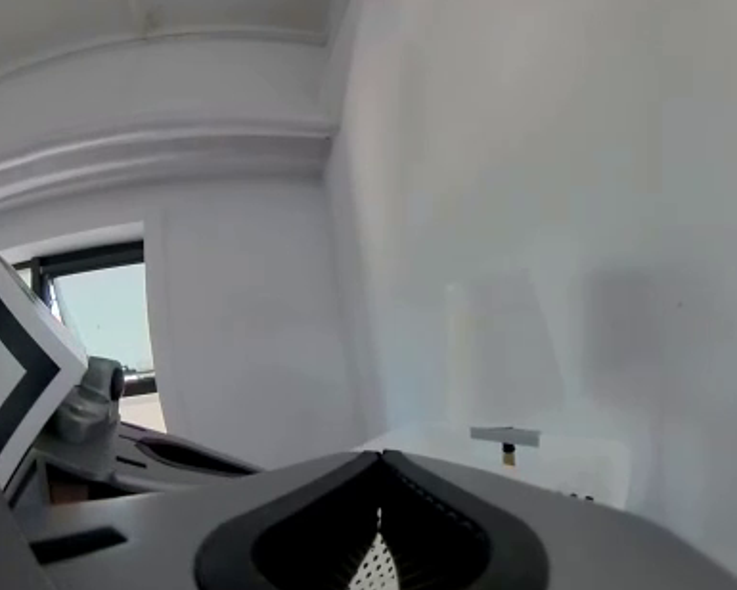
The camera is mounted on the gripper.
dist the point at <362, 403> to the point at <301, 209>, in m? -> 1.13
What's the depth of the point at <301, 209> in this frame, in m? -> 1.64
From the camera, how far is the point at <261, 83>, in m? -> 1.54
